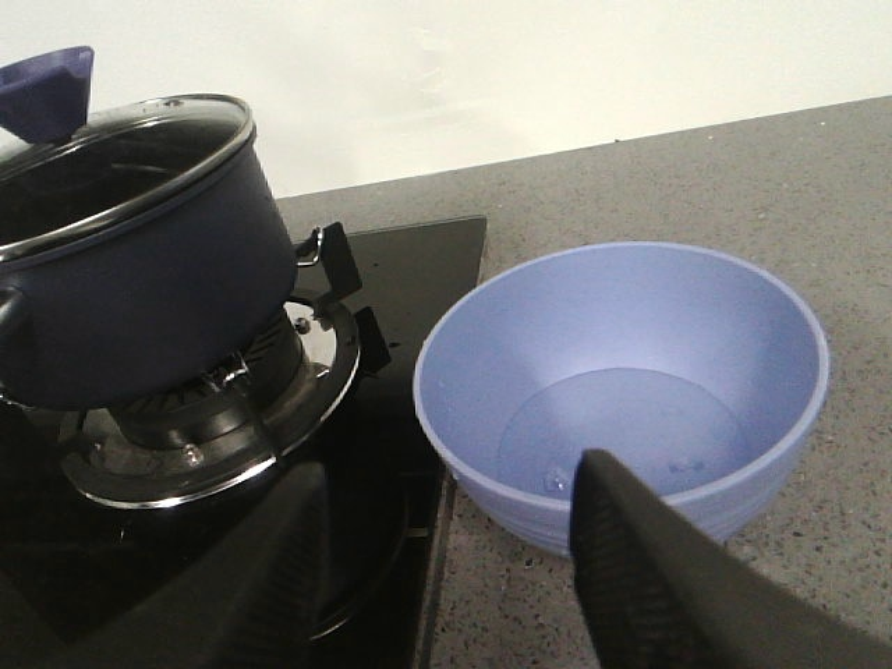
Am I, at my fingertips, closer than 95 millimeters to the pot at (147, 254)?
no

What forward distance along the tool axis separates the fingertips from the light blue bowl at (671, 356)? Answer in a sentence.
The forward distance from the fingertips along the gripper's pointing direction to the light blue bowl is 194 millimeters.

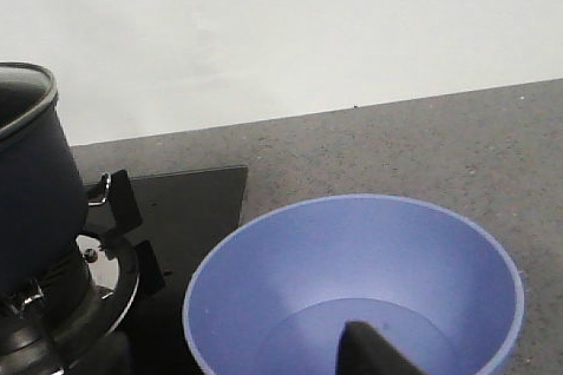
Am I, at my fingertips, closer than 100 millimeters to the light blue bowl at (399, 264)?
no

